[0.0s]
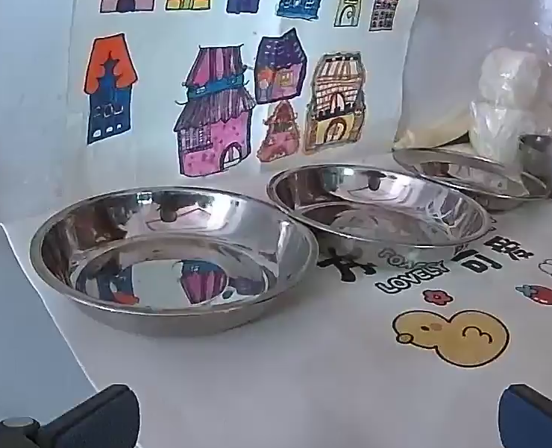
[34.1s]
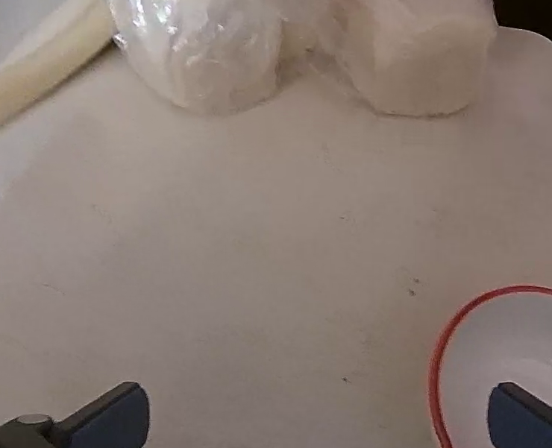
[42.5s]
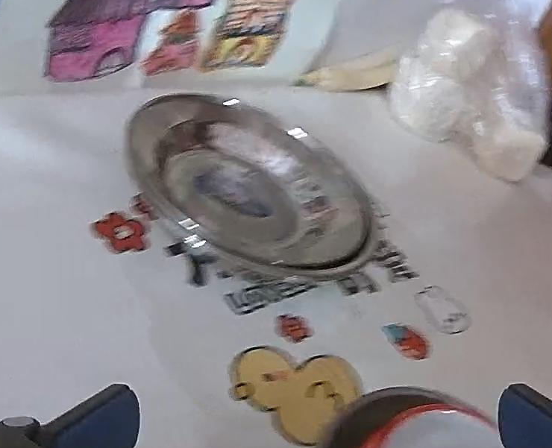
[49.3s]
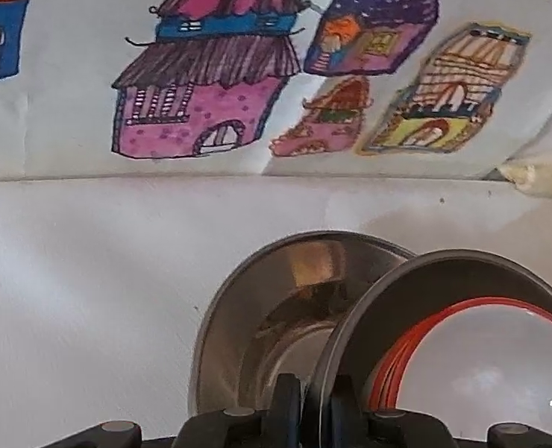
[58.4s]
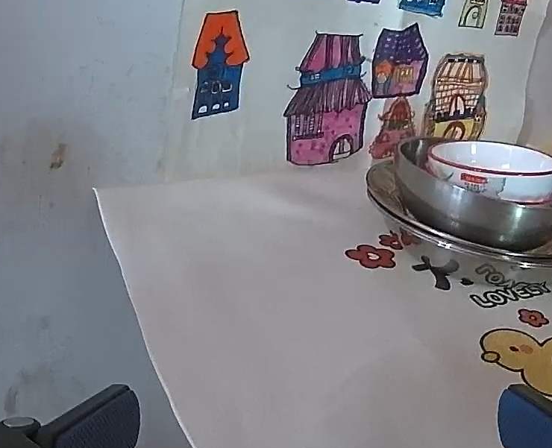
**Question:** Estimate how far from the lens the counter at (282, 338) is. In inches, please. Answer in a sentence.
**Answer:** The counter at (282, 338) is at a depth of 10.4 inches.

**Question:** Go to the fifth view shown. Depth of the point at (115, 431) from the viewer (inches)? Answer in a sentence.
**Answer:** In camera coordinates, the point at (115, 431) has a depth of 4.6 inches.

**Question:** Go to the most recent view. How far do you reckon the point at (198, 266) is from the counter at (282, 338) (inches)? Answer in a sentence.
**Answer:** The direct distance between the point at (198, 266) and the counter at (282, 338) works out to 3.1 inches.

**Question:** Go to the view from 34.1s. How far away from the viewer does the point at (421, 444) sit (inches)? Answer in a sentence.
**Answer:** Along the camera's viewing axis, the point at (421, 444) is 7.0 inches out.

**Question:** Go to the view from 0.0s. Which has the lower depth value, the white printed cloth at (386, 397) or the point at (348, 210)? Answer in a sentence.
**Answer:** Of the white printed cloth at (386, 397) and the point at (348, 210), the shallower in depth is the white printed cloth at (386, 397).

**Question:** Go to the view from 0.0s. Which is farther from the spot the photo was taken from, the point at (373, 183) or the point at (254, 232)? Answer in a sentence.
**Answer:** Between the point at (373, 183) and the point at (254, 232), the greater distance from the camera belongs to the point at (373, 183).

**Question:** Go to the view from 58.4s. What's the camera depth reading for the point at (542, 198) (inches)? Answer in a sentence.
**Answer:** From where the picture was taken, the point at (542, 198) is about 12.5 inches away.

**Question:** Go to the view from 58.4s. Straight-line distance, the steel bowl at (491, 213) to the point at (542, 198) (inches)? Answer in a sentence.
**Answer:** The actual distance between the steel bowl at (491, 213) and the point at (542, 198) is close to 1.7 inches.

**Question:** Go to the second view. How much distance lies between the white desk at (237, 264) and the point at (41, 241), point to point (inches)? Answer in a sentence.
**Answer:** The white desk at (237, 264) and the point at (41, 241) are 3.2 inches apart.

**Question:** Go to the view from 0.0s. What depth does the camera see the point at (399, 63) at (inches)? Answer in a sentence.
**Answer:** The range from the camera to the point at (399, 63) is 23.4 inches.

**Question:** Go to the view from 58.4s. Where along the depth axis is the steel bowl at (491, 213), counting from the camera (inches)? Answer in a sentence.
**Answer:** The camera depth at the steel bowl at (491, 213) is 12.0 inches.

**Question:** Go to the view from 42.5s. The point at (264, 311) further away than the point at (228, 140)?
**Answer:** No.

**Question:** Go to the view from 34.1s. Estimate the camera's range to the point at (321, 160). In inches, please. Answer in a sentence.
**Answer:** The camera's distance to the point at (321, 160) comes out to 10.3 inches.

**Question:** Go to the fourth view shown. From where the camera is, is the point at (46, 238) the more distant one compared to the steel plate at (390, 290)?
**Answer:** Yes.

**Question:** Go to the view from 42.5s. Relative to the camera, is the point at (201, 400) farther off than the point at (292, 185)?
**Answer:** No.

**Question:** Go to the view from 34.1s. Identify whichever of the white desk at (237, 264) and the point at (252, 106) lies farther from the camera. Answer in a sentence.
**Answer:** From the camera's viewpoint, the farther of the white desk at (237, 264) and the point at (252, 106) is the point at (252, 106).

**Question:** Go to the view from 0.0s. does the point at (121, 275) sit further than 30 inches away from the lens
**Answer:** No.

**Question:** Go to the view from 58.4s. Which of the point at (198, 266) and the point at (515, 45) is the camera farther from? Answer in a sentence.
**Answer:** Of the point at (198, 266) and the point at (515, 45), the more distant from the viewpoint is the point at (515, 45).

